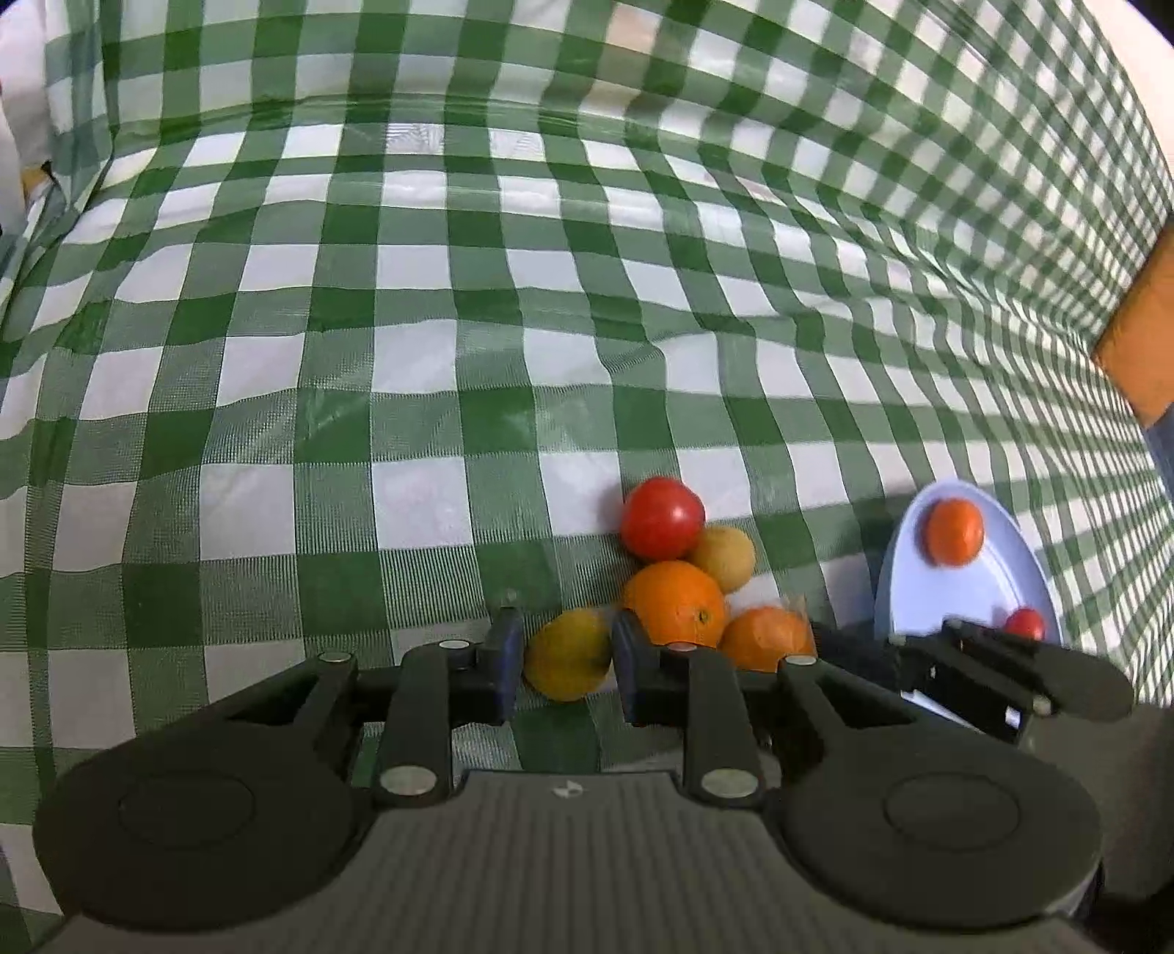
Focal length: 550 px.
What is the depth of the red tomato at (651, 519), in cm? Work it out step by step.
Actual size: about 3.1 cm
Endpoints: (621, 519), (705, 519)
Size in pixels = 705 - 621 = 84 px
Distance = focal length * actual size / size in pixels = 550 * 3.1 / 84 = 20.3 cm
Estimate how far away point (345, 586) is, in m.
0.16
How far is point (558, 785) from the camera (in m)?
0.06
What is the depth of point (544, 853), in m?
0.05
